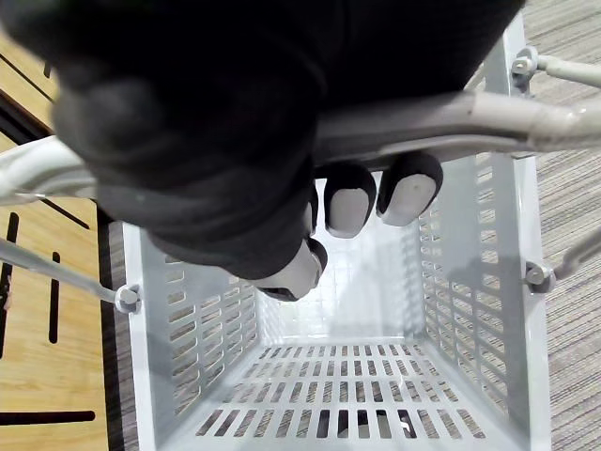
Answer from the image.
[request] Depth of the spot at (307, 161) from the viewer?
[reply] 6.3 centimeters.
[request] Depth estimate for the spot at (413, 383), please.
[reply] 26.5 centimeters.
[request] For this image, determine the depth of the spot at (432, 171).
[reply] 8.3 centimeters.
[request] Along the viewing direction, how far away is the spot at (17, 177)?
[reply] 7.5 centimeters.
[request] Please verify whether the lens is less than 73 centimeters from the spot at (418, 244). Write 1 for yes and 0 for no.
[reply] 1
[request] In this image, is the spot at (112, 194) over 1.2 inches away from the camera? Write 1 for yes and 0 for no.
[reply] 1
